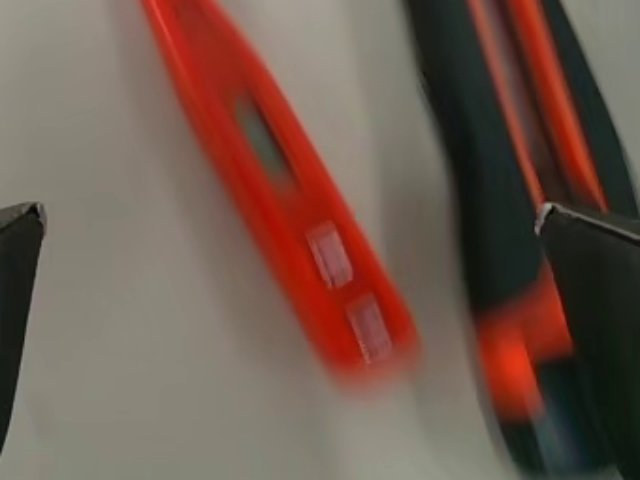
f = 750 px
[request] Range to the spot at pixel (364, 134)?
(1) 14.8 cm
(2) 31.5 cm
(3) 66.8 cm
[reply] 1
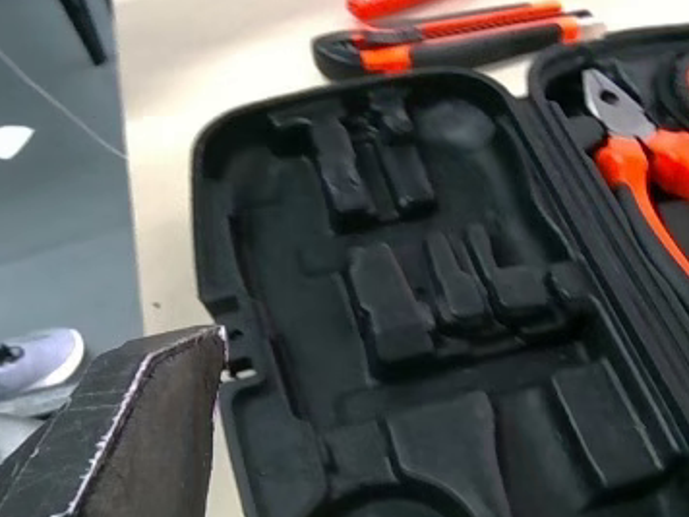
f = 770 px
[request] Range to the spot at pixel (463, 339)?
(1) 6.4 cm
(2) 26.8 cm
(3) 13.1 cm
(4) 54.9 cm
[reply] 2
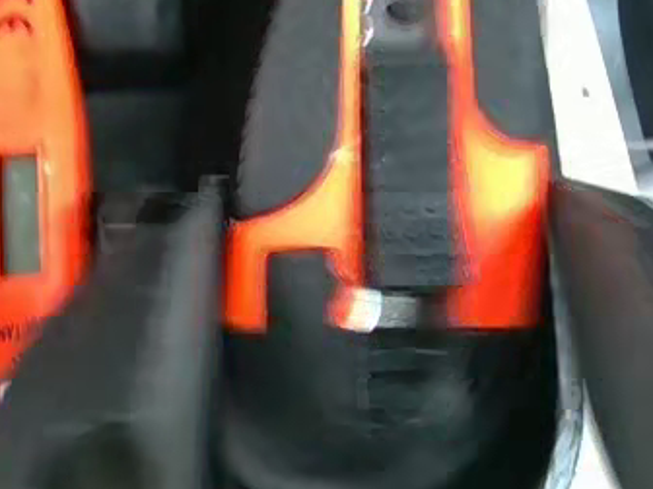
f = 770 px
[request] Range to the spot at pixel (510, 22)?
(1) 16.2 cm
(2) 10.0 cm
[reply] 2
